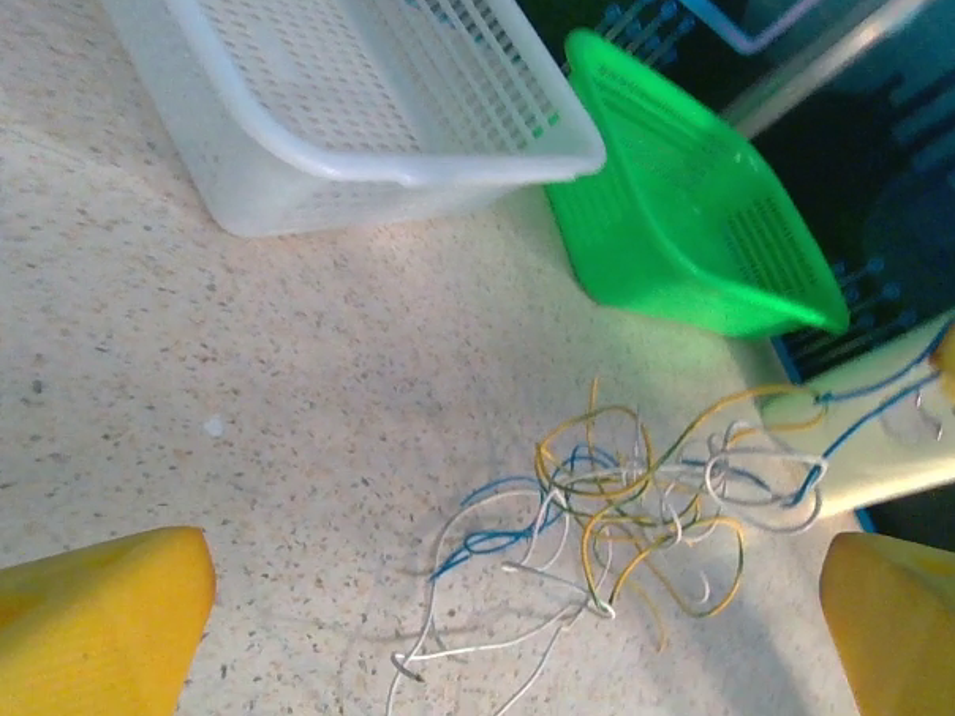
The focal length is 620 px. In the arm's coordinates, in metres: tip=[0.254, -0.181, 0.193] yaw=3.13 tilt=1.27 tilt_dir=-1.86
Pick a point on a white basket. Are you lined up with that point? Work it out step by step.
White basket: at (332, 94)
Spot straight below the gripper: (156, 710)
Offset right in the picture ~ -0.018 m (as if seen from straight overhead; perspective puts the point's pixel right of the landing spot)
Offset up in the picture ~ 0.353 m
Picture right, in the arm's axes = (cos(yaw), sin(yaw)) = (cos(3.13), sin(3.13)) = (-1.000, 0.012)
Picture up, in the arm's axes = (-sin(yaw), cos(yaw)) = (-0.012, -1.000)
Move = offset right * picture right + offset up * picture up = -0.018 * (-1.000, 0.012) + 0.353 * (-0.012, -1.000) = (0.014, -0.353) m
New position = tip + move = (0.254, -0.181) + (0.014, -0.353) = (0.268, -0.534) m
Length of the move = sqrt(0.014**2 + (-0.353)**2) = 0.353 m
Lined up (within 0.02 m)? 0.353 >= 0.02, so no
